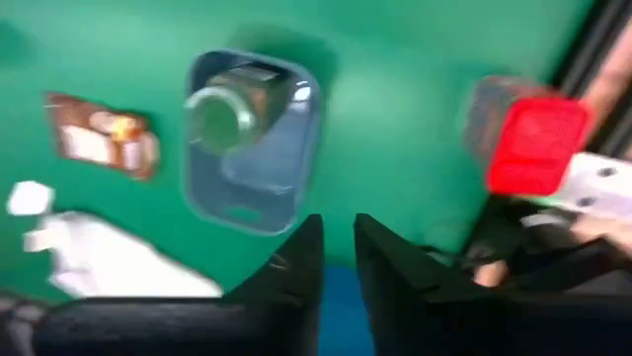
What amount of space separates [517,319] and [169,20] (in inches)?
13.18

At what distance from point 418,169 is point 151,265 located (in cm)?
35.4

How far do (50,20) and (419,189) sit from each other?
39.5 cm

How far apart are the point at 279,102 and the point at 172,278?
0.31 m

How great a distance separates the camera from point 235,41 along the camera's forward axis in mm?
287

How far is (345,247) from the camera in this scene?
368 millimetres

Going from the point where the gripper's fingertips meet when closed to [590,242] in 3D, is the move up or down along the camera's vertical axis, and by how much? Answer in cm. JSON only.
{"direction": "down", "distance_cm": 2.4}

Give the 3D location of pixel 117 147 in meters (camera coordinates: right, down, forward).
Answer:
(-0.211, -0.030, 0.342)

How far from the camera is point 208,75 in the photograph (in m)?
0.25

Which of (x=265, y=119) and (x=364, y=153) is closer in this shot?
(x=265, y=119)

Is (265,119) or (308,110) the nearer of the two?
(265,119)

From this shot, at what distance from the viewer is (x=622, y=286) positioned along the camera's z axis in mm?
171

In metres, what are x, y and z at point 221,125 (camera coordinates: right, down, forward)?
(-0.058, -0.032, 0.202)

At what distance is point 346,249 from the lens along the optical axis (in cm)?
37.0

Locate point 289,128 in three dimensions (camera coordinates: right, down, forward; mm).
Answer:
(-23, -46, 309)

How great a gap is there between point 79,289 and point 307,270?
0.54 meters

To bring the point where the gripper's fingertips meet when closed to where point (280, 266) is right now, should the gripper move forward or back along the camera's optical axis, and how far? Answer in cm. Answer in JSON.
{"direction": "back", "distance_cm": 4.0}

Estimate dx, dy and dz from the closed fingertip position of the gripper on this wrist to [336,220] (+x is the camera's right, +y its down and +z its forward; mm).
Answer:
(14, 29, 244)

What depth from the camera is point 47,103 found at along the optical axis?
0.35m

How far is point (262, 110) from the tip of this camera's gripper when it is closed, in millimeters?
121

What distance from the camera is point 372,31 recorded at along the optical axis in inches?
10.40

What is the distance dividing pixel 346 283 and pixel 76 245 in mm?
351

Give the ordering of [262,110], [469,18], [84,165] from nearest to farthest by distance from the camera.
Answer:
[262,110]
[469,18]
[84,165]

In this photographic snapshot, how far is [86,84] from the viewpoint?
1.092ft

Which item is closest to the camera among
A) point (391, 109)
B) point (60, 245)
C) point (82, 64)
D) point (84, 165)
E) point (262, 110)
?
point (262, 110)

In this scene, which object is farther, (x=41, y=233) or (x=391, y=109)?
(x=41, y=233)

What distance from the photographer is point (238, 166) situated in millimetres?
338
